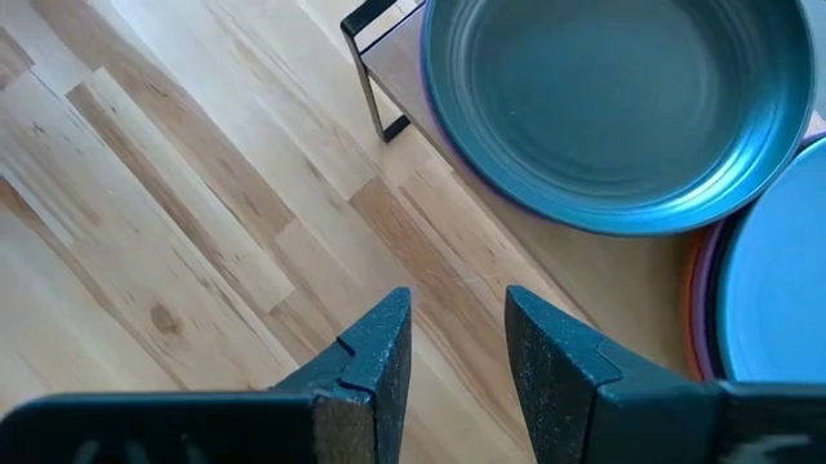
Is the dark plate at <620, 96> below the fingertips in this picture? No
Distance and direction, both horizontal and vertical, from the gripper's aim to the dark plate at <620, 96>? Right by 0.094 m, up by 0.046 m
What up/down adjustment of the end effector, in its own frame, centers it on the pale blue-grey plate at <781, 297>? Down by 0.048 m
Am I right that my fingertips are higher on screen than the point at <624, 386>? Yes
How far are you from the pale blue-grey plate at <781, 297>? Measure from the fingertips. 0.197 m
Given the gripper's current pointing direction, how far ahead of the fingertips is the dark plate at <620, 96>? 0.137 m
